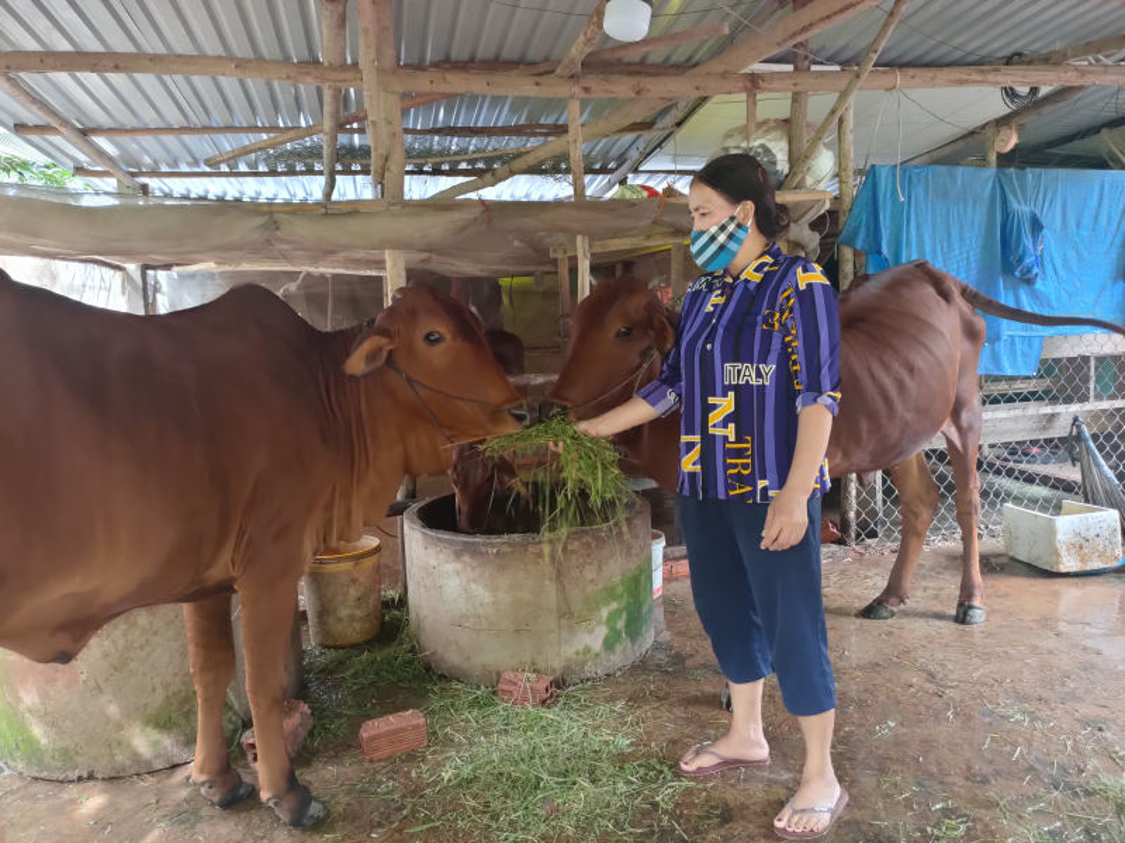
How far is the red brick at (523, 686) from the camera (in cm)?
347.9
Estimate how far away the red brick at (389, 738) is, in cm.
314.1
